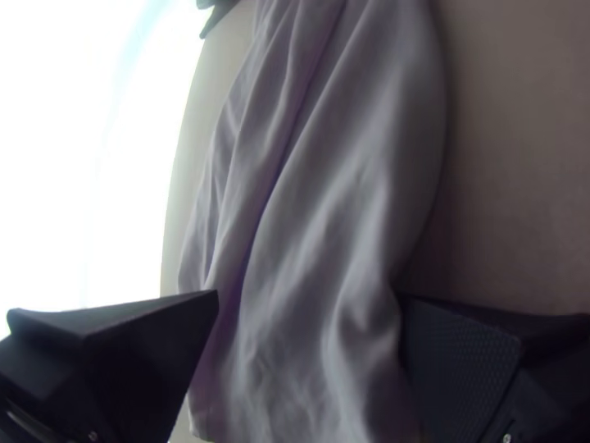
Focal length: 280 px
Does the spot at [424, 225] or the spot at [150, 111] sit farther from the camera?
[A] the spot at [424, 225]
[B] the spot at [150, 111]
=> B
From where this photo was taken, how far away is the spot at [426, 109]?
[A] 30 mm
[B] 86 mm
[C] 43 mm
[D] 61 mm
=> B
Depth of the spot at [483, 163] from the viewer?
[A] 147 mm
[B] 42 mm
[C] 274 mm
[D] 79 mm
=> D
